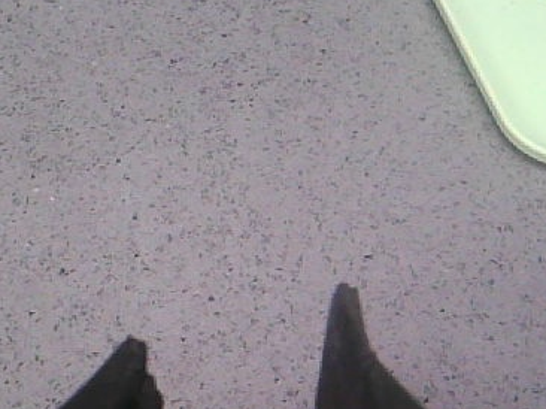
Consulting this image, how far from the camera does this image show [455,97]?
0.368 metres

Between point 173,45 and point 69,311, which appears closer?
point 69,311

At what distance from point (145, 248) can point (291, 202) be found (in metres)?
0.070

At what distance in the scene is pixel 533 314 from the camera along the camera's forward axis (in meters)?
0.312

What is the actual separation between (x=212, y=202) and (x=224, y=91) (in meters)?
0.064

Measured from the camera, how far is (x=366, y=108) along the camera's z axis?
36.5 cm

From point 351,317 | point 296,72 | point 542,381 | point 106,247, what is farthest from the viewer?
point 296,72

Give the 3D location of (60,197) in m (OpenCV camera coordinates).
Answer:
(-0.099, -0.003, 0.339)

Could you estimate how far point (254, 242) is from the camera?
328 millimetres

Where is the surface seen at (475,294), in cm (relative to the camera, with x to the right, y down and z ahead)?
(8.7, 3.9, 31.6)

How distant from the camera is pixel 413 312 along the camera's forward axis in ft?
1.024

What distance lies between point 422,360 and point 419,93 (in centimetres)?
13.8

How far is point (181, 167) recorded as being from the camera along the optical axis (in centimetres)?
34.8

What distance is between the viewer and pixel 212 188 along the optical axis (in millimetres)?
342

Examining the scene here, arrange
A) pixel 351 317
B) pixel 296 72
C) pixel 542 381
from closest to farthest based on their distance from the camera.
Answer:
1. pixel 351 317
2. pixel 542 381
3. pixel 296 72

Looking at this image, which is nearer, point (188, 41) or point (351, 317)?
point (351, 317)

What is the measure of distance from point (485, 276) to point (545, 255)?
0.095 ft

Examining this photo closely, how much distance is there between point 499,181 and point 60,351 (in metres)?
0.211

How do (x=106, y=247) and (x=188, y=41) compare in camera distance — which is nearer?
(x=106, y=247)

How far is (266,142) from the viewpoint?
1.164 feet

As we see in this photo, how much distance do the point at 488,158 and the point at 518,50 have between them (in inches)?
2.72

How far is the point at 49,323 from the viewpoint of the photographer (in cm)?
30.8

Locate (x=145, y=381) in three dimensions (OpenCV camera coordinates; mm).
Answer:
(-19, 27, 110)
